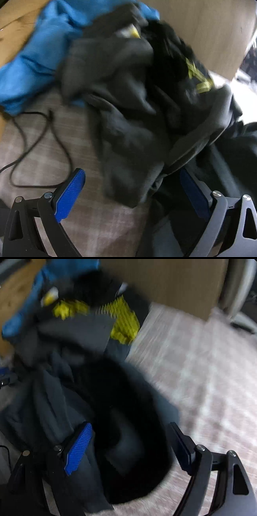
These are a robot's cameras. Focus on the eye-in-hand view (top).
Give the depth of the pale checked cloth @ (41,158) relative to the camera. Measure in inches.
6 inches from the camera.
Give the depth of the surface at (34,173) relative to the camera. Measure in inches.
5 inches from the camera.
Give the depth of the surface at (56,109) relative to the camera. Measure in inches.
7 inches from the camera.
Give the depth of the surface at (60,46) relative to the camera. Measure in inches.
7 inches from the camera.
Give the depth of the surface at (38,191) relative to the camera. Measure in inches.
5 inches from the camera.
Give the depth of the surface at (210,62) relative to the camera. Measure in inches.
11 inches from the camera.
